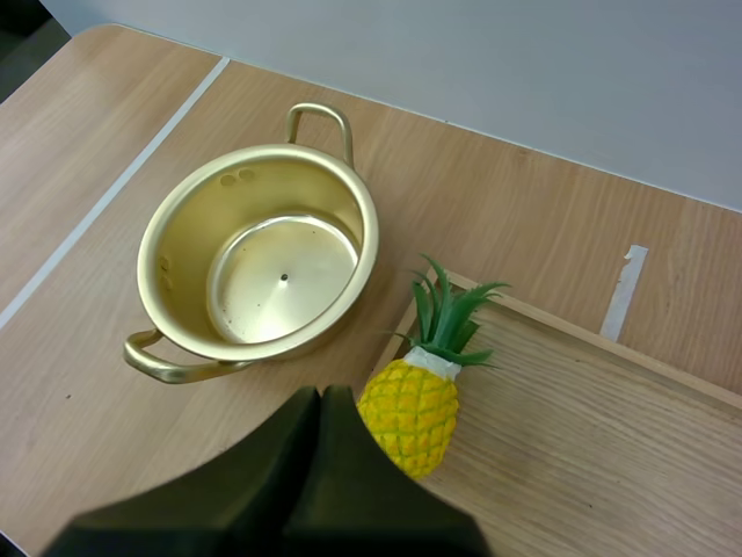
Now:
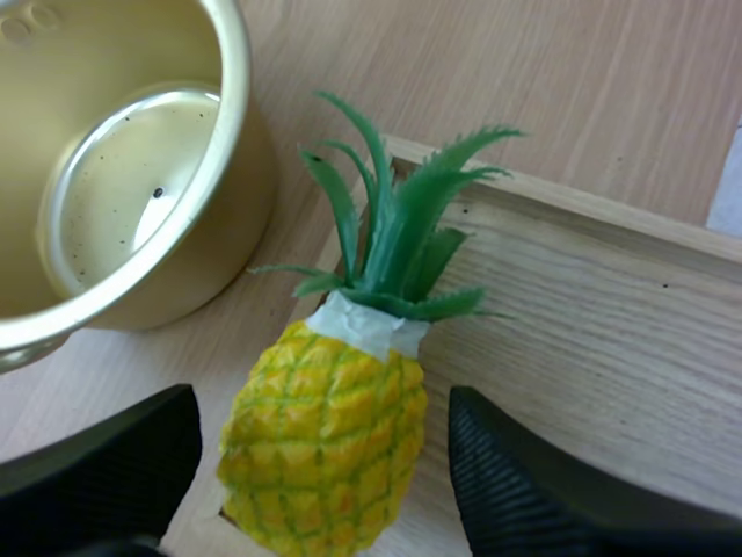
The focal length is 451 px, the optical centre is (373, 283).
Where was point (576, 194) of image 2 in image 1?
[534, 309]
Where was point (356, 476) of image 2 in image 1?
[430, 431]
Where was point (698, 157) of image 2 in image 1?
[598, 295]
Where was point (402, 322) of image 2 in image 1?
[451, 364]
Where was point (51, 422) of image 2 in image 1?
[206, 414]
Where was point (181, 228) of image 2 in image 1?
[347, 308]
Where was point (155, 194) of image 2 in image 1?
[282, 278]
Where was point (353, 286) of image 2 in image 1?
[427, 344]
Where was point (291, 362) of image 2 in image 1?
[400, 377]
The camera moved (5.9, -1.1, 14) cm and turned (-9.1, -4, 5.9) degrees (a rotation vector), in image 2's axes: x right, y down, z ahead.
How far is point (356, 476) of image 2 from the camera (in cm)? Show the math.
Match in image 1: (430, 431)
Lens distortion: small
Without the rotation = (430, 431) rotated by (9.1, 4, -5.9) degrees = (471, 348)
Disparity in y = 348 - 476 = -128 px
Pixels from centre = 348 - 283 = 65 px
Depth = (focal length · move down - pixels from centre · move ahead) / disparity = (451 · (-1.1) - 65 · 14) / (-128) = (-496.1 - 910) / (-128) = -1406.1 / (-128) = 11.0 cm
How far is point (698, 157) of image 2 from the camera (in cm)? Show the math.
Match in image 1: (598, 295)
Lens distortion: small
Without the rotation = (598, 295) rotated by (9.1, 4, -5.9) degrees = (638, 196)
Disparity in x = 638 - 698 = -60 px
Pixels from centre = 638 - 373 = 265 px
Depth = (focal length · move right - pixels from centre · move ahead) / disparity = (451 · 5.9 - 265 · 14) / (-60) = (2660.9 - 3710) / (-60) = -1049.1 / (-60) = 17.5 cm
